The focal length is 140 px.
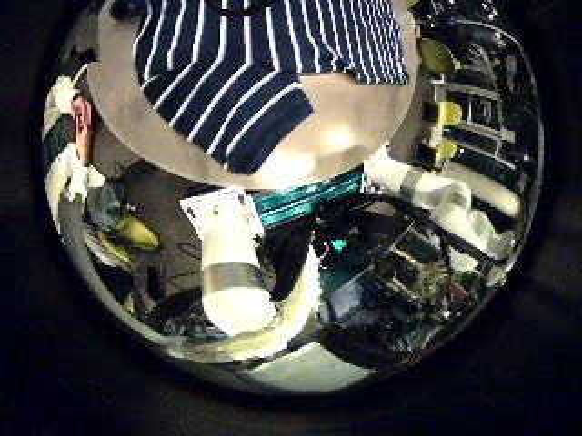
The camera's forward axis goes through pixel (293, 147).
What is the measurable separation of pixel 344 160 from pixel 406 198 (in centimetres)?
23.1

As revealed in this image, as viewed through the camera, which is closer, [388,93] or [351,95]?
[351,95]

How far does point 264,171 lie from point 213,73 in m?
0.144

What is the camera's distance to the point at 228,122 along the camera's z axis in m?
0.151

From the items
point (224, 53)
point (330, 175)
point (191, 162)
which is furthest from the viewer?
point (330, 175)

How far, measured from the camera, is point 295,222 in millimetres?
333

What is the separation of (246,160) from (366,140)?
24.5cm

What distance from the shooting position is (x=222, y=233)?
0.602 ft

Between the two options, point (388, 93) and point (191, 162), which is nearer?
point (191, 162)

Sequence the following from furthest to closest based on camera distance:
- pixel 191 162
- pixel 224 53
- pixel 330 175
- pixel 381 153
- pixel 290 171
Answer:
pixel 381 153 → pixel 330 175 → pixel 290 171 → pixel 191 162 → pixel 224 53

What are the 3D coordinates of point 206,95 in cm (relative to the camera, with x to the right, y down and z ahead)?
(-9.7, -5.8, 13.2)

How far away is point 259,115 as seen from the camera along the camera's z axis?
16.5cm

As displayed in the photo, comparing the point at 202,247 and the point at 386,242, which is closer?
the point at 202,247

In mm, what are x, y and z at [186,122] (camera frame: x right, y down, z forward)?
(-121, -28, 129)

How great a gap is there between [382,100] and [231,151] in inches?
12.60

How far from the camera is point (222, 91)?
0.139 m

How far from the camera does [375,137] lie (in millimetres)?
288

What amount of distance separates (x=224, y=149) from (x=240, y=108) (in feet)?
0.176

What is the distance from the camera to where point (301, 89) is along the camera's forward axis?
180 mm

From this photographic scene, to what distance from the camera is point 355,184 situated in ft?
1.304

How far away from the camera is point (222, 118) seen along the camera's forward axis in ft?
0.485

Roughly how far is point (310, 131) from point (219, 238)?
0.222 m

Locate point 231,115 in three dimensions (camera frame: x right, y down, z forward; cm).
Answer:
(-7.3, -3.8, 15.3)
